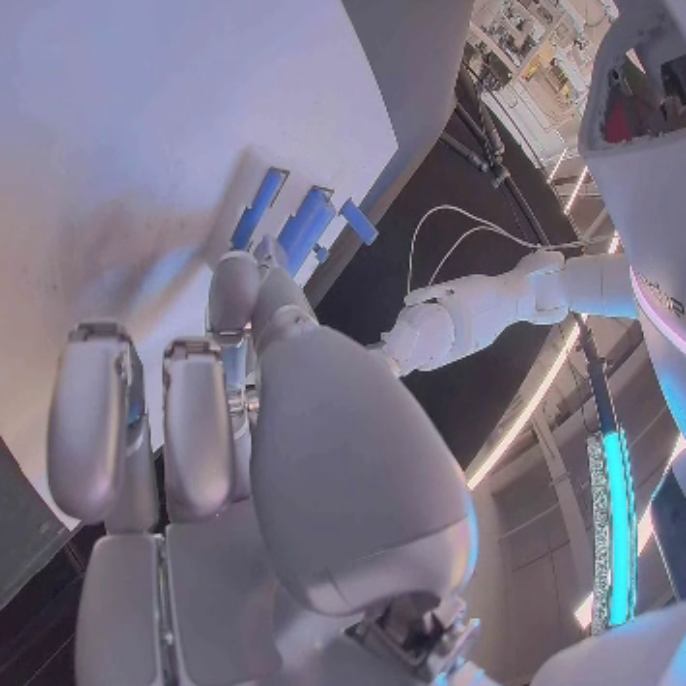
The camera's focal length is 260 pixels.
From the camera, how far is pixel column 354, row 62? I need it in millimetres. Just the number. 110
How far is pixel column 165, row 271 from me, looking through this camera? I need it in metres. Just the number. 0.099
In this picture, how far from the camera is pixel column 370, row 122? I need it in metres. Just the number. 0.182
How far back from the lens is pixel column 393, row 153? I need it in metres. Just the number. 0.309
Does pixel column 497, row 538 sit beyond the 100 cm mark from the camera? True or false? true
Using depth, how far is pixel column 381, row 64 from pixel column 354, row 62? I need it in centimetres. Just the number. 3.7
